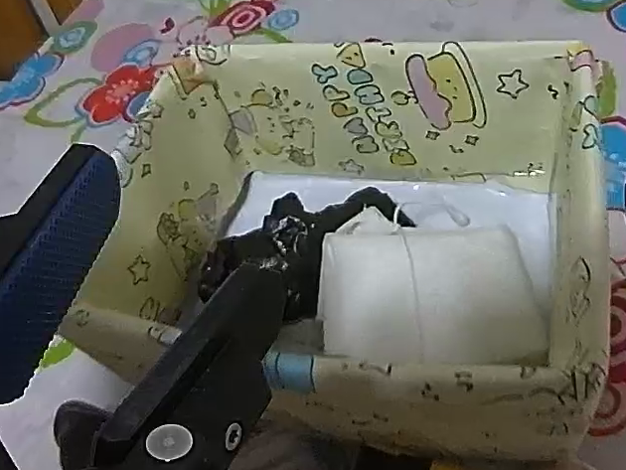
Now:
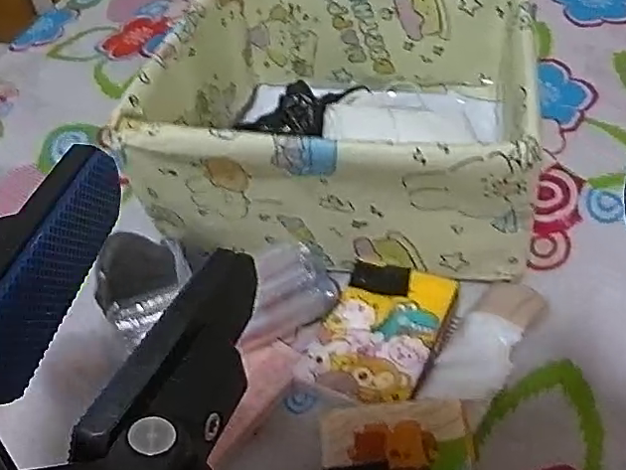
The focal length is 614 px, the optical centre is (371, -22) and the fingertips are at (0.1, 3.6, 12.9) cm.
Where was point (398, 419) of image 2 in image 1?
out of view
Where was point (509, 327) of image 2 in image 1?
out of view
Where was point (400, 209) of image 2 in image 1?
[412, 418]
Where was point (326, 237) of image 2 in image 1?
[321, 425]
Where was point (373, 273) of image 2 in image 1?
[383, 466]
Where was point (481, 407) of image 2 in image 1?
out of view
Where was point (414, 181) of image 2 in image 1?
[427, 406]
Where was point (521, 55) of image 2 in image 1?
[583, 179]
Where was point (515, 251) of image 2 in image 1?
[565, 444]
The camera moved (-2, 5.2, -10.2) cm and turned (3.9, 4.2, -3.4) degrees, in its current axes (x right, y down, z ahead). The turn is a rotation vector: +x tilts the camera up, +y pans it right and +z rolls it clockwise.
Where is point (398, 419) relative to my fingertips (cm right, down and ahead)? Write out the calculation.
In image 1: out of view, so can't triangulate
Estimated depth ~ 17.9 cm
Right of the camera ~ 1.0 cm
Down from the camera ~ 15.9 cm
From the fingertips = (right, down, depth) - fingertips = (1.0, 15.9, 17.9) - (0.1, 3.6, 12.9) = (0.9, 12.3, 5.0) cm
Between the fingers? no
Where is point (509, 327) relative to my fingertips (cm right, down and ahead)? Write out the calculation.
In image 1: out of view, so can't triangulate
Estimated depth ~ 23.2 cm
Right of the camera ~ 6.0 cm
Down from the camera ~ 15.3 cm
From the fingertips = (right, down, depth) - fingertips = (6.0, 15.3, 23.2) - (0.1, 3.6, 12.9) = (5.9, 11.7, 10.3) cm
Between the fingers? no
